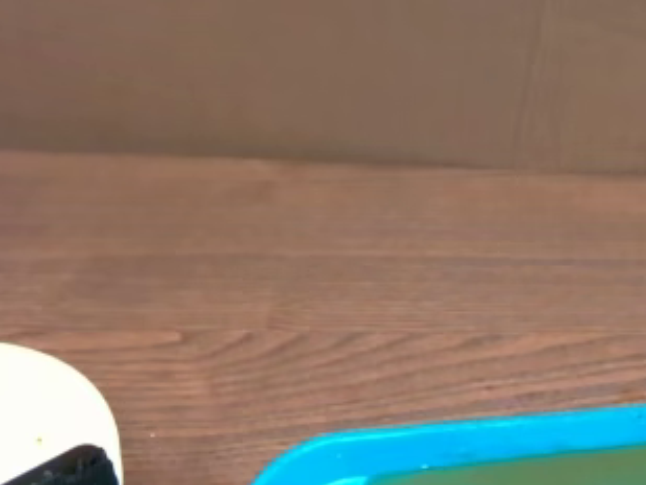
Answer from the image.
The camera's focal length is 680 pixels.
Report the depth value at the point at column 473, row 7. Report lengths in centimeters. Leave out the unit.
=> 54.9
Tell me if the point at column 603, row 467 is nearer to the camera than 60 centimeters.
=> Yes.
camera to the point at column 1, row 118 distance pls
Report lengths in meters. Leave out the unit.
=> 0.632
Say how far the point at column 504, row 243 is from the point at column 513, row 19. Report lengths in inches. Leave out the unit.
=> 7.8
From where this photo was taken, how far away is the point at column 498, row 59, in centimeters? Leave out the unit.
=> 57.0
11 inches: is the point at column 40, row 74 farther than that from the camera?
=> Yes.
